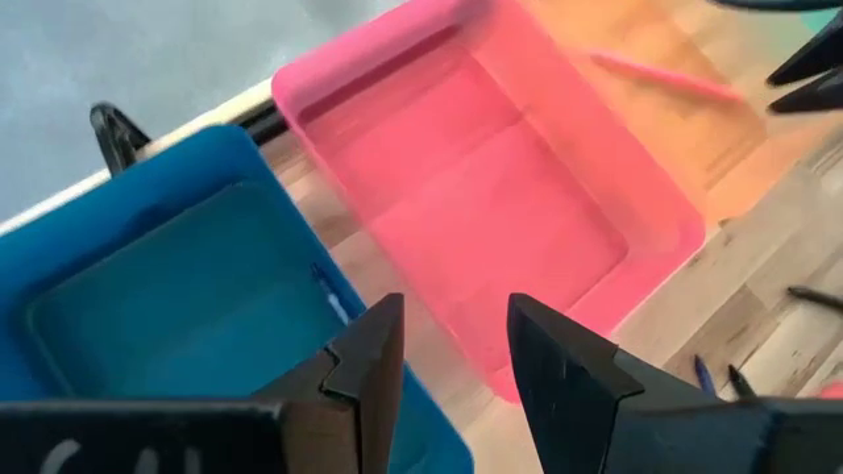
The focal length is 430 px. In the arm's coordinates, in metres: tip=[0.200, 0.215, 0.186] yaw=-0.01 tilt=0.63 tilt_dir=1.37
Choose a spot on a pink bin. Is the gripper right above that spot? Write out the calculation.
Pink bin: pixel (510, 196)
Spot straight below the gripper: (401, 342)
Gap right in the picture ≈ 0.086 m
Gap up in the picture ≈ 0.113 m
Picture right, in the arm's axes = (cos(yaw), sin(yaw)) = (cos(-0.01), sin(-0.01)) = (1.000, -0.010)
Picture up, in the arm's axes = (-sin(yaw), cos(yaw)) = (0.010, 1.000)
Move = gap right × picture right + gap up × picture up = 0.086 × (1.000, -0.010) + 0.113 × (0.010, 1.000) = (0.087, 0.112) m
Target = tip + move = (0.200, 0.215) + (0.087, 0.112) = (0.287, 0.327) m
Length of the move = √(0.087² + 0.112²) = 0.142 m
Lined up (within 0.02 m)? 0.142 ≥ 0.02, so no
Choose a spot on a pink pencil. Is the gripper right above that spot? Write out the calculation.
Pink pencil: pixel (704, 87)
Spot straight below the gripper: (401, 342)
Gap right in the picture ≈ 0.284 m
Gap up in the picture ≈ 0.233 m
Picture right, in the arm's axes = (cos(yaw), sin(yaw)) = (cos(-0.01), sin(-0.01)) = (1.000, -0.010)
Picture up, in the arm's axes = (-sin(yaw), cos(yaw)) = (0.010, 1.000)
Move = gap right × picture right + gap up × picture up = 0.284 × (1.000, -0.010) + 0.233 × (0.010, 1.000) = (0.286, 0.230) m
Target = tip + move = (0.200, 0.215) + (0.286, 0.230) = (0.486, 0.445) m
Length of the move = √(0.286² + 0.230²) = 0.367 m
Lined up (within 0.02 m)? 0.367 ≥ 0.02, so no
